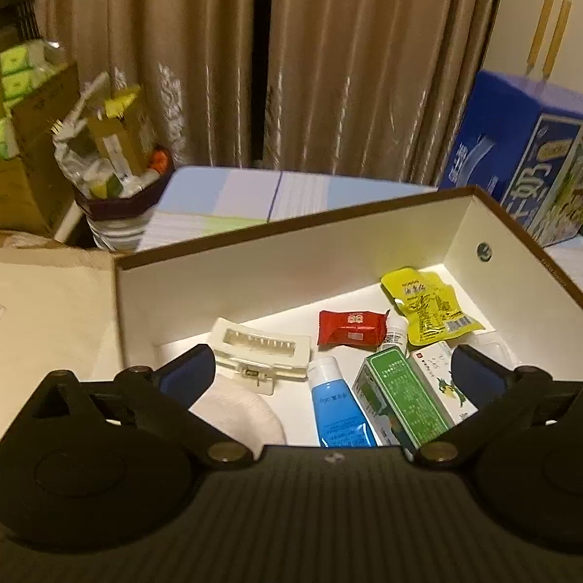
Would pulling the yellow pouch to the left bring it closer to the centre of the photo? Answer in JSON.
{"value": "yes"}
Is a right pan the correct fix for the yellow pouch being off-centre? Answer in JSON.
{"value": "yes"}
